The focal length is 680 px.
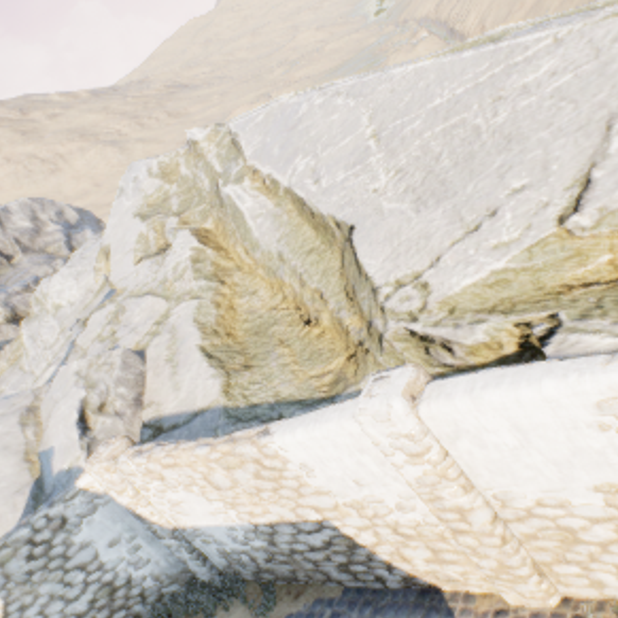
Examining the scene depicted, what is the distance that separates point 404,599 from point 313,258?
6.24 m

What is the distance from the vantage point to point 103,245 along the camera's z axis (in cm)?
2250

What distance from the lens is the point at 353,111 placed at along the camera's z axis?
12900mm

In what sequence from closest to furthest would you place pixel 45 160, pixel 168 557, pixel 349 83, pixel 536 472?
1. pixel 536 472
2. pixel 168 557
3. pixel 349 83
4. pixel 45 160

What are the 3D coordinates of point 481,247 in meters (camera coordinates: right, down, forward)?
(2.30, -0.83, 8.91)

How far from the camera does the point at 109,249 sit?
21884mm

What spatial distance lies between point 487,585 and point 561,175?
5127mm

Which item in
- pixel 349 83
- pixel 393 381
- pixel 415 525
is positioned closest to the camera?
pixel 393 381

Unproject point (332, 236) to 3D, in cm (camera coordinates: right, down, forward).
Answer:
(46, -133, 1235)

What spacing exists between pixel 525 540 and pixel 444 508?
923mm

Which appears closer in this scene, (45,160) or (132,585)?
(132,585)

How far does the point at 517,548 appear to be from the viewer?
288 inches

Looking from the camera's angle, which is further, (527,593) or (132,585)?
(132,585)

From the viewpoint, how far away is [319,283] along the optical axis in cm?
1252

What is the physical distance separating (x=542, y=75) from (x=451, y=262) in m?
2.98

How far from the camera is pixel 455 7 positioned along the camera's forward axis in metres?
56.4

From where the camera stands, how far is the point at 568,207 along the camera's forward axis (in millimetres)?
8105

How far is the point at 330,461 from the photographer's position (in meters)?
8.07

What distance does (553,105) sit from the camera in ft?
29.5

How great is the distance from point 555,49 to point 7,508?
43.3 ft

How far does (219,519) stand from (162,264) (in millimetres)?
8367

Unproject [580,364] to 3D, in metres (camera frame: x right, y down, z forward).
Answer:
(2.31, 0.46, 5.67)

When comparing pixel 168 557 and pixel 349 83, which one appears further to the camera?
pixel 349 83
